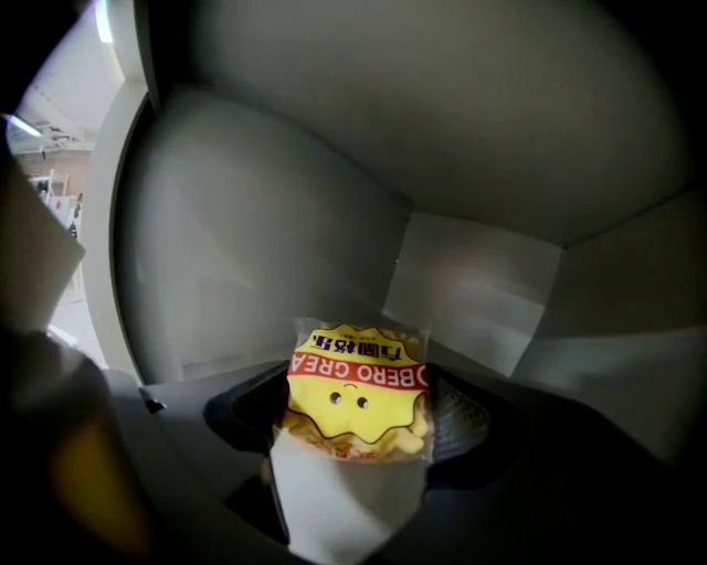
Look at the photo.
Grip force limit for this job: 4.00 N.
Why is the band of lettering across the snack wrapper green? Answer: It isn't green; it's red.
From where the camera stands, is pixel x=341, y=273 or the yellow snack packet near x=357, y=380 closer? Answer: the yellow snack packet near x=357, y=380
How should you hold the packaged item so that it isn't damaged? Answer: Grip it gently by its sides, since squeezing hard could crush the contents or burst the wrapper.
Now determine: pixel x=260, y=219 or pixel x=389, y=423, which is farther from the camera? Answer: pixel x=260, y=219
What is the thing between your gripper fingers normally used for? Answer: It's a packaged snack, meant to be opened and eaten.
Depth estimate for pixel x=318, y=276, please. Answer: 20.2 centimetres
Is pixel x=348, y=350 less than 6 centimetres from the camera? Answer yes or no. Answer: no
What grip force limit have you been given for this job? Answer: 4.00 N
